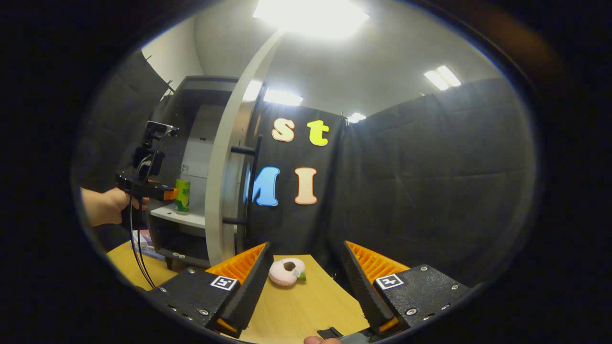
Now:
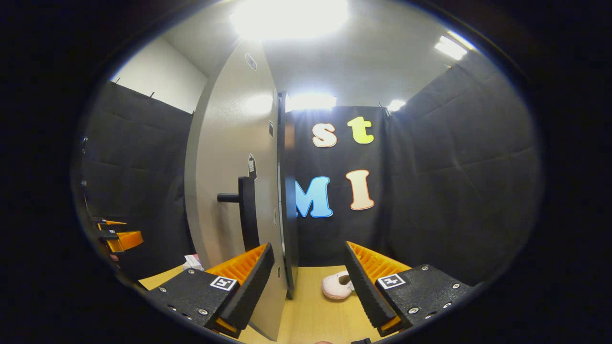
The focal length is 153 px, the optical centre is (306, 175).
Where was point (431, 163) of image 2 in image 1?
[375, 171]
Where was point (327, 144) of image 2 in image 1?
[284, 139]
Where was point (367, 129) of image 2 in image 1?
[324, 133]
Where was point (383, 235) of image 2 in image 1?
[322, 231]
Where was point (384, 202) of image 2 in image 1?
[326, 200]
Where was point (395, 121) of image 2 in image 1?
[351, 131]
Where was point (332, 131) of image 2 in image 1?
[291, 127]
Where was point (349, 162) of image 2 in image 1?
[300, 159]
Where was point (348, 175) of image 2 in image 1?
[297, 170]
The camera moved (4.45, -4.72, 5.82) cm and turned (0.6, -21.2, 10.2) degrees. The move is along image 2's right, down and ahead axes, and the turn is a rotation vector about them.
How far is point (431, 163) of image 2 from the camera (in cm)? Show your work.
Same point in image 1: (375, 171)
Lens distortion: too large to triangulate
Depth by eye ≈ 58.6 cm
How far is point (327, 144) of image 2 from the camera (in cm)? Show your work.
Same point in image 1: (284, 139)
Lens distortion: too large to triangulate
Depth by eye ≈ 99.6 cm
